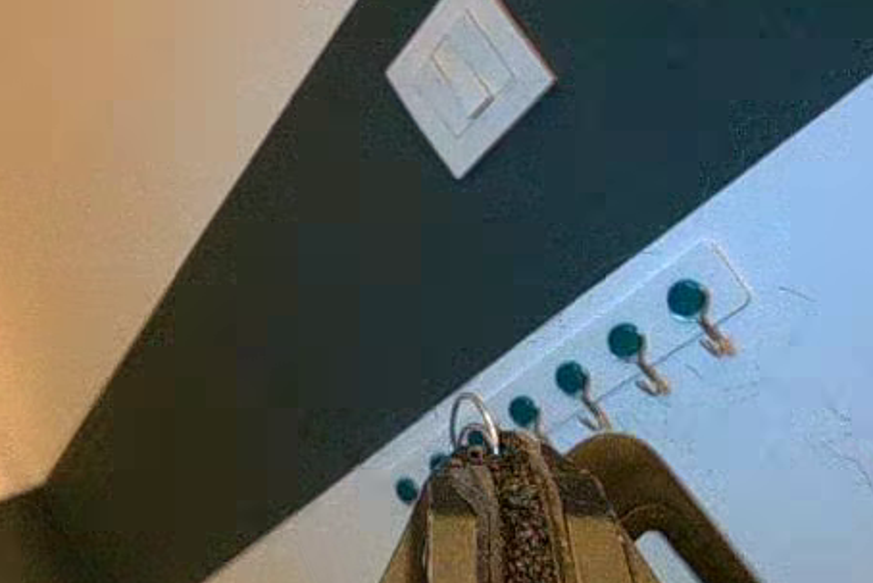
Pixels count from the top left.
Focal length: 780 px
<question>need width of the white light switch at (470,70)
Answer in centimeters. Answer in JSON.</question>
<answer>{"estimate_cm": 7.5}</answer>
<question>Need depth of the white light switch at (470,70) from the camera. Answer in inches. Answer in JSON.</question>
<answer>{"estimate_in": 15.7}</answer>
